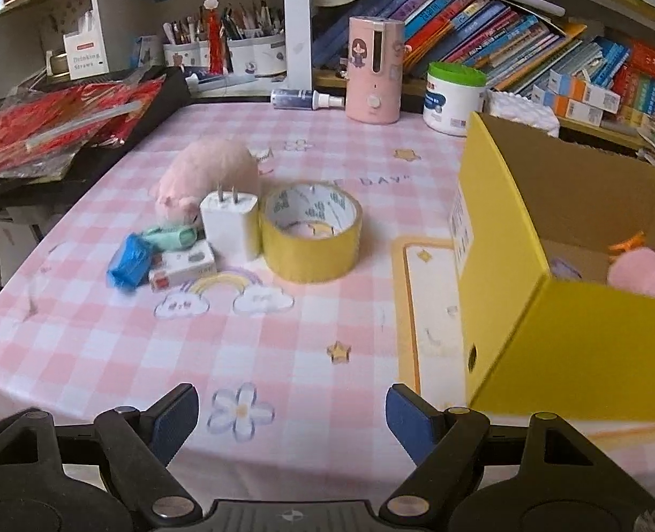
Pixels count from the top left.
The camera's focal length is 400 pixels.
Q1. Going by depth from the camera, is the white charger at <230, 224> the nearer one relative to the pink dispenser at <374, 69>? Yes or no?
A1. Yes.

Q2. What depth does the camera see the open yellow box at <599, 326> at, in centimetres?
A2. Its depth is about 16.7 centimeters.

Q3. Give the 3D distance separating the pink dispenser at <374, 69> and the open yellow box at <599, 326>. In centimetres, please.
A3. It comes to 48.4 centimeters.

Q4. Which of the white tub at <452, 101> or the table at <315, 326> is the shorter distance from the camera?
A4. That would be the table.

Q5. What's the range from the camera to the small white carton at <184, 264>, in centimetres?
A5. Somewhere near 30.8 centimeters.

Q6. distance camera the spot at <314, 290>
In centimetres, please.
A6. 31.2 centimeters from the camera.

